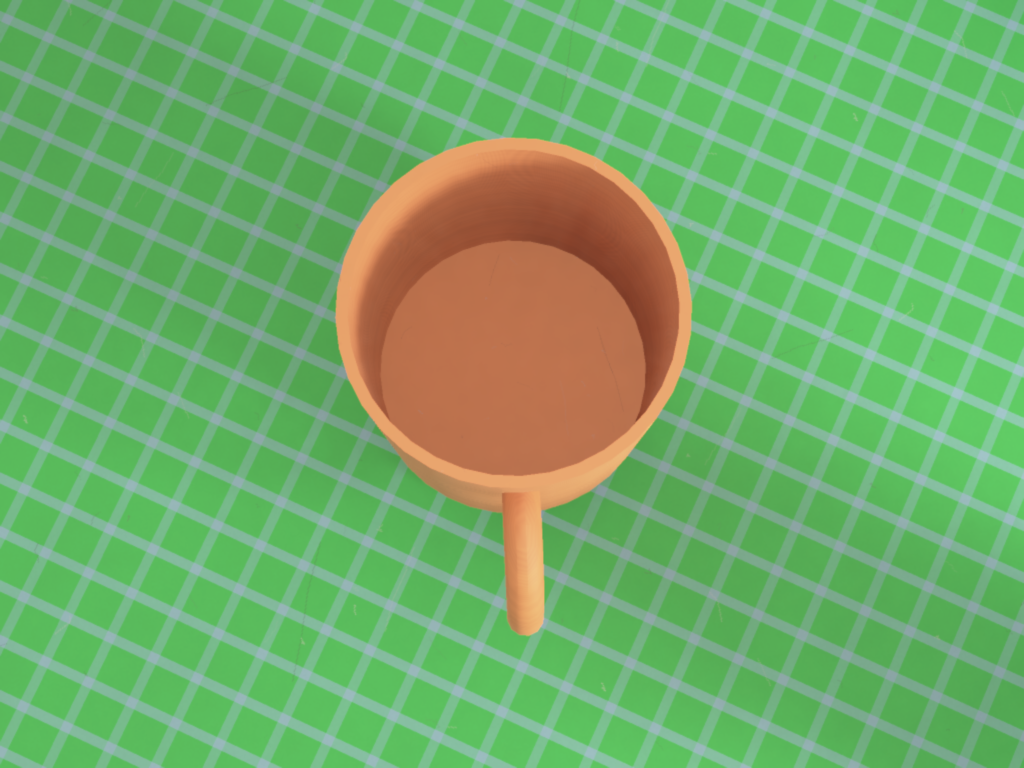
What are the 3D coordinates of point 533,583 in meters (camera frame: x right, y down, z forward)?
(0.005, 0.051, 0.410)

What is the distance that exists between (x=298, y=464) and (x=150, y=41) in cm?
14.7

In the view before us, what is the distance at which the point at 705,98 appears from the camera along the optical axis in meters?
0.519

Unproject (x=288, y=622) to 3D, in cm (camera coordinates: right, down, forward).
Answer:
(-6.9, 7.4, 49.6)

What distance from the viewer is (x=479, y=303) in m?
0.506

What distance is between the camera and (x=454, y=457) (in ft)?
1.638

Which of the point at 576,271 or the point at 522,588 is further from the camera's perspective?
the point at 576,271

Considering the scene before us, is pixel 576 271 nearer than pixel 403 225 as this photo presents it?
No

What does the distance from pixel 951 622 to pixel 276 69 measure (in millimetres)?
276

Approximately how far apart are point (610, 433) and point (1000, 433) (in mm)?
123

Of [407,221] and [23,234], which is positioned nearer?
[407,221]

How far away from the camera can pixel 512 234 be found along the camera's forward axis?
19.68 inches

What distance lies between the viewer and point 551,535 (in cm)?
50.0

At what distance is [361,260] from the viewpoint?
41.0 centimetres

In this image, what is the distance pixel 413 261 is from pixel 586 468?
0.367 ft

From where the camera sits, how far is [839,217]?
20.23 inches

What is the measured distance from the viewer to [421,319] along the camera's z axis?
505mm

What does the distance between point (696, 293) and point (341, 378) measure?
11.6 cm

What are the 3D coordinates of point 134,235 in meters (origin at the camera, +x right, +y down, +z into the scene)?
(-0.120, -0.047, 0.513)

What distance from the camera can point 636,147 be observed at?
51.7 cm

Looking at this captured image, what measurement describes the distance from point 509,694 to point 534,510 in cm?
10.5
